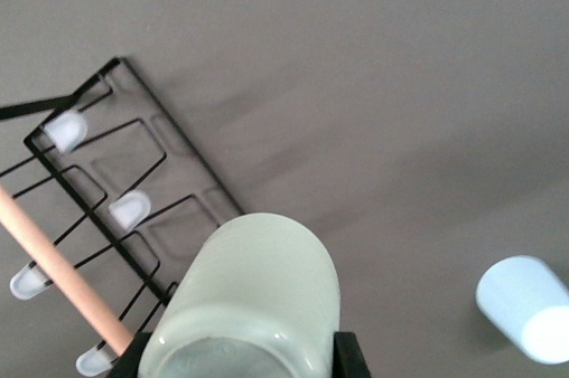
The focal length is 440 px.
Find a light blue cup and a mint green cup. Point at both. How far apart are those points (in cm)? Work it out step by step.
Light blue cup: at (533, 309), depth ≈ 37.1 cm
Mint green cup: at (240, 343), depth ≈ 11.5 cm
Gap in the image plane ≈ 24.4 cm
Depth gap = 37.1 − 11.5 = 25.6 cm
Distance = √(gap in the image plane² + depth gap²) = √(24.4² + 25.6²) = 35.4 cm
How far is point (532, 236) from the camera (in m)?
0.426
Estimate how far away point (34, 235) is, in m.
0.262
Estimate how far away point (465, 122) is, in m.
0.396
